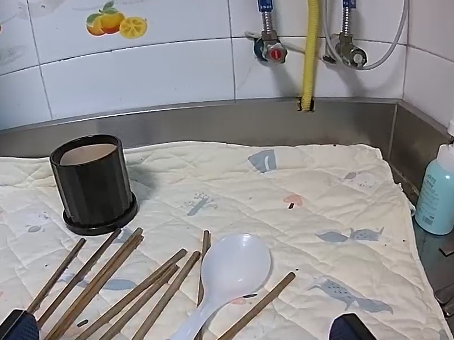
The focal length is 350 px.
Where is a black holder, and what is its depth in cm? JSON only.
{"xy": [100, 204], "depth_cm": 45.3}
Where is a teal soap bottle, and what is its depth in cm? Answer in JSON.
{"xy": [444, 186], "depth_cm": 35.9}
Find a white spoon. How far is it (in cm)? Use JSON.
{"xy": [237, 262], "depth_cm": 39.5}
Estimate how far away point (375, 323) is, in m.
0.294
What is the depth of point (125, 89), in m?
0.557
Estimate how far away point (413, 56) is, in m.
0.460
